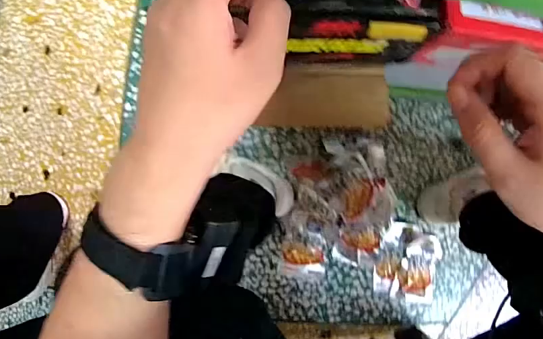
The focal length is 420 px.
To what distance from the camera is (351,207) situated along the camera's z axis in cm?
68.3

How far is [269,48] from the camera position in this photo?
0.202m

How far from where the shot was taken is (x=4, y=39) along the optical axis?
0.736m

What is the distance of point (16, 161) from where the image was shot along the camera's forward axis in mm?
752

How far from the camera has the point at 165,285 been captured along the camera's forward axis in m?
0.225

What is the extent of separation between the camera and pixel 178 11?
0.179 metres

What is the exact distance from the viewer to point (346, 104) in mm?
748
